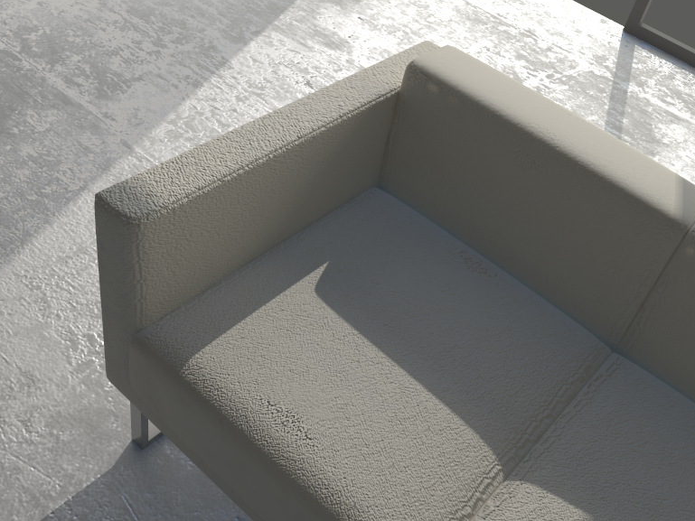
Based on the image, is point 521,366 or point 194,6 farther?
point 194,6

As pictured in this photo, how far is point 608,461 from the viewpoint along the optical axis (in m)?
1.22

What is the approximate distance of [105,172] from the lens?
2066 millimetres

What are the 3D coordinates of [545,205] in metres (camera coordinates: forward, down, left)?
(1.36, -0.09, -0.34)

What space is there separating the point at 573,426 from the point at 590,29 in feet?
7.44

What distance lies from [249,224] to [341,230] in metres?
0.21

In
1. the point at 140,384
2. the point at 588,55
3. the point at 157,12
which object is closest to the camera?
the point at 140,384

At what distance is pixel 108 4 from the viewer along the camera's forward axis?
8.65 feet

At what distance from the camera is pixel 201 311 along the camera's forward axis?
131cm

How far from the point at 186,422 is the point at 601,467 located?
2.09 ft

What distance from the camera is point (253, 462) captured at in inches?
45.8

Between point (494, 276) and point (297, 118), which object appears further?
point (494, 276)

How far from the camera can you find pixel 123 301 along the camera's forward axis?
1.24 meters

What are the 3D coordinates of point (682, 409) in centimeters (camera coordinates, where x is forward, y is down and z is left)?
(132, 25, -56)

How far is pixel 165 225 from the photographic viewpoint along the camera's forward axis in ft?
3.84

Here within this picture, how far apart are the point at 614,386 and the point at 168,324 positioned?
29.2 inches

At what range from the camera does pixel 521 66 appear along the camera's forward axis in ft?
9.21

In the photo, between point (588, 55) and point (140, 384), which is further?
point (588, 55)

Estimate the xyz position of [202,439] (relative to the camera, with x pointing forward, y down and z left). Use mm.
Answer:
(1238, 271, 219)

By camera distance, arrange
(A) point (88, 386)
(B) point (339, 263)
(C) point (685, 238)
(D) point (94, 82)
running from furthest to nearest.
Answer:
1. (D) point (94, 82)
2. (A) point (88, 386)
3. (B) point (339, 263)
4. (C) point (685, 238)

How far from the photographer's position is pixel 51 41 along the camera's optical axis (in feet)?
8.00

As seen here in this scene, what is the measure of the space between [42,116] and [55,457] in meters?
1.05

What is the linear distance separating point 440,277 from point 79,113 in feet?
4.15
